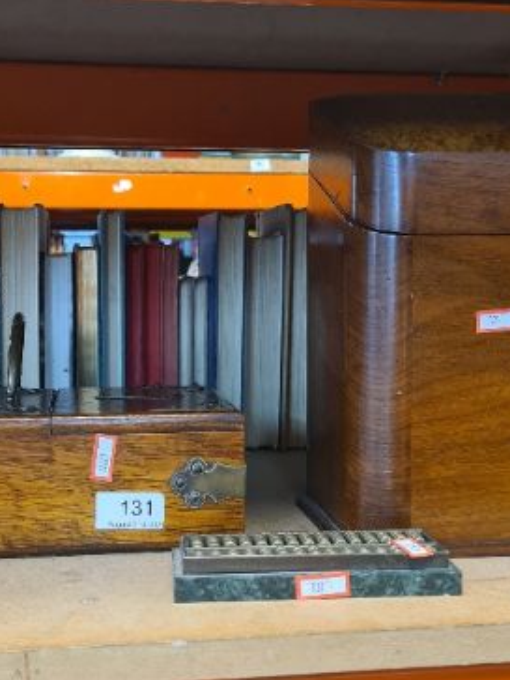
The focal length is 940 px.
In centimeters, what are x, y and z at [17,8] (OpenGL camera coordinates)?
(-23, 32, -92)

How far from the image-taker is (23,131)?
3.61 feet

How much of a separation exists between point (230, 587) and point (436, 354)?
0.20 metres

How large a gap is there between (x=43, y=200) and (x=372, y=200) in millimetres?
1609

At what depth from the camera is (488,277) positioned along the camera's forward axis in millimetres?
592

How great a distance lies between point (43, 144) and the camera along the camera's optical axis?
1.12 m

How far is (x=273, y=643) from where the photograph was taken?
47cm

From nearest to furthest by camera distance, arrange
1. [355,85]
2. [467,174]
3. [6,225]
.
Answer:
[467,174] < [6,225] < [355,85]

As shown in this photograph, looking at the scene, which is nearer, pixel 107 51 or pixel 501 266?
pixel 501 266

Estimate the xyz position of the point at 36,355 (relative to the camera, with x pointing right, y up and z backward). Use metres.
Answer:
(-0.19, -0.01, -0.83)

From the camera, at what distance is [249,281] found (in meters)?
0.90

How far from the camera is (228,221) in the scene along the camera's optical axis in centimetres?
90

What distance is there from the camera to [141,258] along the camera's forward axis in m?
0.85

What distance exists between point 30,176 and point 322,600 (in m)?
1.75

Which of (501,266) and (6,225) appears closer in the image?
(501,266)

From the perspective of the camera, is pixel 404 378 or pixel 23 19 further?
pixel 23 19

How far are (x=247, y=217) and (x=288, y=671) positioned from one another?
57 cm

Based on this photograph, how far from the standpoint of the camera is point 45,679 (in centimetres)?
46

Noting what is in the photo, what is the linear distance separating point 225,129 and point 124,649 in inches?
30.1

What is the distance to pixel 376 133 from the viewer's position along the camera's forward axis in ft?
1.99

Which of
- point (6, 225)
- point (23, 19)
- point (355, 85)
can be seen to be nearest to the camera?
point (6, 225)

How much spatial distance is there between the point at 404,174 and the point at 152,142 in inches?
24.0

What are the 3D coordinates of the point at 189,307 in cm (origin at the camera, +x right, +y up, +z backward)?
(-6, 3, -88)
